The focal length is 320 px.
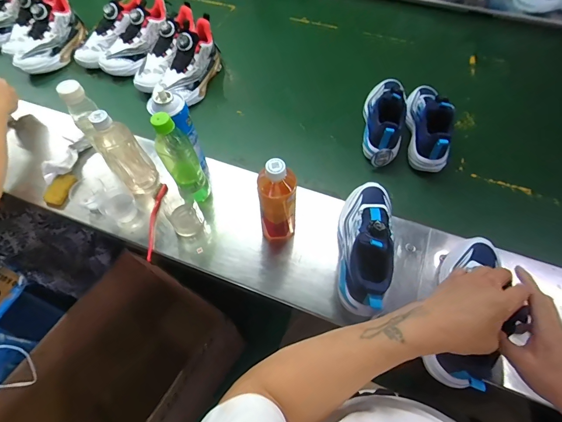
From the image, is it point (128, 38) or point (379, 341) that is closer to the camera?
point (379, 341)

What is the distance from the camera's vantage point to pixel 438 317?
37.1cm

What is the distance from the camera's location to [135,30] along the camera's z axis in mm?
858

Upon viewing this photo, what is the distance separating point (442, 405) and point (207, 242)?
0.509m

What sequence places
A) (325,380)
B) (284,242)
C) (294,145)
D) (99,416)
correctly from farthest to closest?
(99,416) > (294,145) > (284,242) > (325,380)

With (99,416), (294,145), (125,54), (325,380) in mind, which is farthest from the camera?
(99,416)

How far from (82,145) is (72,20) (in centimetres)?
47.8

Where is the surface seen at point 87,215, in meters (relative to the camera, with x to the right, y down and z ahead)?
(-0.390, 0.008, 0.644)

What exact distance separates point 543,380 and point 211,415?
1.273 ft

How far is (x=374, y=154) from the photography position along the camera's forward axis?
688mm

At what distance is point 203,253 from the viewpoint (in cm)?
60.2

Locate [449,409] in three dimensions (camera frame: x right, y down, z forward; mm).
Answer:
(287, 337, 545)

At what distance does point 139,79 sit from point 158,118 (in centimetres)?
41.7

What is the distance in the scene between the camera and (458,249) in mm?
562

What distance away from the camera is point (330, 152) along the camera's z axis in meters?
0.747

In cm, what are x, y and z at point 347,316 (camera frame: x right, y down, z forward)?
(11.3, 17.9, 54.2)

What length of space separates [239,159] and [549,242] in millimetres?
703

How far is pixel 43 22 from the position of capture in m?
0.861

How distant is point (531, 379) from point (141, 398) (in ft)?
4.159

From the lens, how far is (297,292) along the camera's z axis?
0.562 meters

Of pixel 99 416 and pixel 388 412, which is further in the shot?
pixel 99 416

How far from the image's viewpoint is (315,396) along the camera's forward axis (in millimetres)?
358

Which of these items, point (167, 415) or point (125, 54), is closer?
point (167, 415)
